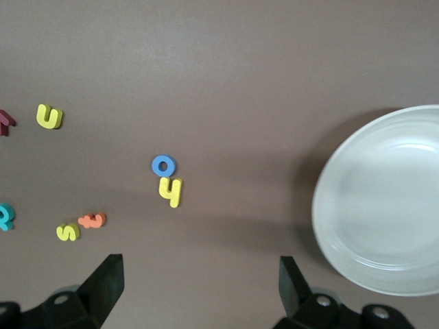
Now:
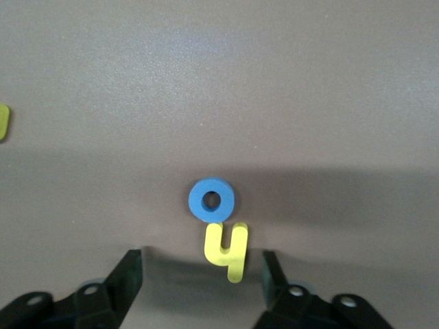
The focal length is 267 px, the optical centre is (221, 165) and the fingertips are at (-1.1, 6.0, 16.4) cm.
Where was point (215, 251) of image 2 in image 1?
[164, 191]
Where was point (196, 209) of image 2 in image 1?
[155, 170]
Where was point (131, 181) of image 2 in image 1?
[123, 153]
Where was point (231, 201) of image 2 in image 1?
[173, 167]
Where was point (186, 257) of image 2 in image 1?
[149, 192]
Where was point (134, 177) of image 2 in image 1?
[125, 151]
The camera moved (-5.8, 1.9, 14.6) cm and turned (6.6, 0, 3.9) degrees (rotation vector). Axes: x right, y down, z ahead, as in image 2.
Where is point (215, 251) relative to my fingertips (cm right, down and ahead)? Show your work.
Same point in image 1: (164, 191)
Lens distortion: small
Corrected for the turn = (164, 191) rotated by (-6.6, 0, -3.9) degrees = (166, 226)
Parallax in x = 166 - 215 = -49 px
Pixels from centre = 166 - 221 = -55 px
Depth = (focal length * move right - pixels from centre * move ahead) / parallax = (267 * (-5.8) - (-55) * 14.6) / (-49) = (-1548.6 - (-803)) / (-49) = -745.6 / (-49) = 15.2 cm
Right of the camera = (x - centre x) * depth / focal length = (215 - 221) * 15.2 / 267 = -0.3 cm
Down from the camera = (y - centre y) * depth / focal length = (251 - 165) * 15.2 / 267 = 4.9 cm
Offset = (right, down, depth) - fingertips = (-0.3, 4.9, 15.2) - (-1.1, 6.0, 16.4) = (0.8, -1.1, -1.2) cm
Between the fingers? maybe
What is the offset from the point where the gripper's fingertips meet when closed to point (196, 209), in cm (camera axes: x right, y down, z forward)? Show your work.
Same point in image 1: (155, 170)
Lens distortion: small
Corrected for the turn = (155, 170) rotated by (-6.6, 0, -3.9) degrees = (156, 205)
Parallax in x = 156 - 196 = -40 px
Pixels from centre = 156 - 221 = -65 px
Depth = (focal length * move right - pixels from centre * move ahead) / parallax = (267 * (-5.8) - (-65) * 14.6) / (-40) = (-1548.6 - (-949)) / (-40) = -599.6 / (-40) = 15.0 cm
Right of the camera = (x - centre x) * depth / focal length = (196 - 221) * 15.0 / 267 = -1.4 cm
Down from the camera = (y - centre y) * depth / focal length = (209 - 165) * 15.0 / 267 = 2.5 cm
Offset = (right, down, depth) - fingertips = (-1.4, 2.5, 15.0) - (-1.1, 6.0, 16.4) = (-0.3, -3.5, -1.4) cm
Between the fingers? no
